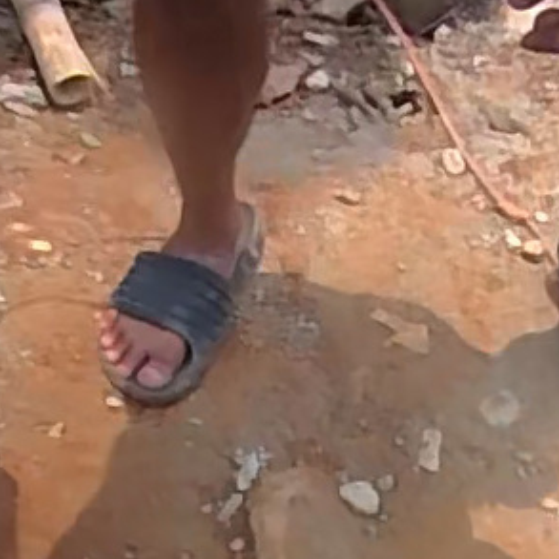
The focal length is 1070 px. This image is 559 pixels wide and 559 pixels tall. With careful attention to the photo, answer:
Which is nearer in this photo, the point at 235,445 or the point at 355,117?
the point at 235,445

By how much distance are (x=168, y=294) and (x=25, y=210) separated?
9.75 inches

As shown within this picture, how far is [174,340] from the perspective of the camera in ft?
3.37

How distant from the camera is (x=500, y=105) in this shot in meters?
1.38

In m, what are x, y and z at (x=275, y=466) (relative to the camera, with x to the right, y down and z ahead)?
(-0.004, 0.172, 0.973)

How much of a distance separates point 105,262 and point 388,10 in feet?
1.91

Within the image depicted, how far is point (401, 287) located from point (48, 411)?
40.6 centimetres

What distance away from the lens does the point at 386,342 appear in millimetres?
1101

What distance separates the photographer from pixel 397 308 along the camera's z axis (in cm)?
114.3

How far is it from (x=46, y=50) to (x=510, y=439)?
781 millimetres

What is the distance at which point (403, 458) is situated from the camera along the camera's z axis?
1.01 m

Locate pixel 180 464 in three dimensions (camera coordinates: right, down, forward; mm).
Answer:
(-90, 168, 961)

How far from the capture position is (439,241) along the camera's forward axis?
1217 millimetres

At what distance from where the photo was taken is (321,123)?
136.8 cm

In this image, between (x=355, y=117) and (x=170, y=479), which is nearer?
(x=170, y=479)

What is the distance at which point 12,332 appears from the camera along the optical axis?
1056 millimetres

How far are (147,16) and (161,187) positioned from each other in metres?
0.34

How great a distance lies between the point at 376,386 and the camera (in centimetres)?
105.8

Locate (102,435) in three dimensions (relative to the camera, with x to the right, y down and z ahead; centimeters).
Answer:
(-16.5, 14.5, 97.7)

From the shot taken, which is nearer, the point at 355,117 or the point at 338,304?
the point at 338,304

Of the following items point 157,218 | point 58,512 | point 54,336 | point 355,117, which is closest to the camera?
point 58,512

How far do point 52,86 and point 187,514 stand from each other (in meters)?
0.69

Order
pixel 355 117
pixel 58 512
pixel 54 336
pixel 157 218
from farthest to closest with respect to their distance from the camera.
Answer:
pixel 355 117 → pixel 157 218 → pixel 54 336 → pixel 58 512
